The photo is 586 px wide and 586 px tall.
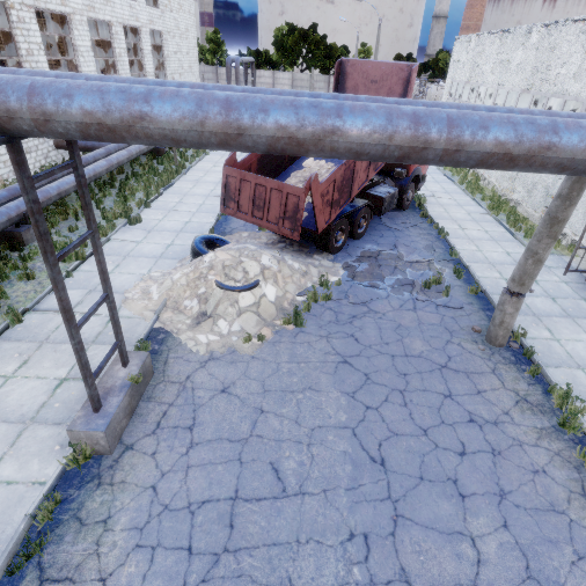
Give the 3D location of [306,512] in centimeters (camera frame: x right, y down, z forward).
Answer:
(22, 316, 564)

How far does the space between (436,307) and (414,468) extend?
16.4 ft

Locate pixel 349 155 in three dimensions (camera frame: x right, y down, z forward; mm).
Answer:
(596, -1446, 3753)

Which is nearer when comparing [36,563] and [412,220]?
[36,563]

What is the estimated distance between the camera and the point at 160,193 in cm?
1654

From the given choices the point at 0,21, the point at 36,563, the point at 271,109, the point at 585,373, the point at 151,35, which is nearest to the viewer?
the point at 271,109

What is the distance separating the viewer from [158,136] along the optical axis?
12.2 feet

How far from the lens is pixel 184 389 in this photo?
295 inches

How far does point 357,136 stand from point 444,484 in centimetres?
550

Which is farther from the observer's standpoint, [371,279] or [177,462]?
[371,279]

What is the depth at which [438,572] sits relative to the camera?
5.02m

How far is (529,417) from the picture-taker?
7.06 metres

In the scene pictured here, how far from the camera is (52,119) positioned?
12.1ft

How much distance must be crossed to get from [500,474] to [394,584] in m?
2.55

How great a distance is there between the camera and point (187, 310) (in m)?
9.45

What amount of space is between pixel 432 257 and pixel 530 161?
913 cm

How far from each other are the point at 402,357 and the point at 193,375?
4.52 meters

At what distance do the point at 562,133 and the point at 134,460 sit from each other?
729cm

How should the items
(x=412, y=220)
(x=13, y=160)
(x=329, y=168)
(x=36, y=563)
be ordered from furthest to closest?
(x=412, y=220), (x=329, y=168), (x=36, y=563), (x=13, y=160)

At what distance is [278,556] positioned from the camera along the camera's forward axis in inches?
204

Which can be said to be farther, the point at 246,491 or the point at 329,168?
the point at 329,168

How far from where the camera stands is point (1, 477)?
6061 mm

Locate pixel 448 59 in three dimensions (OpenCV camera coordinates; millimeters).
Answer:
(24885, -37281, 54809)
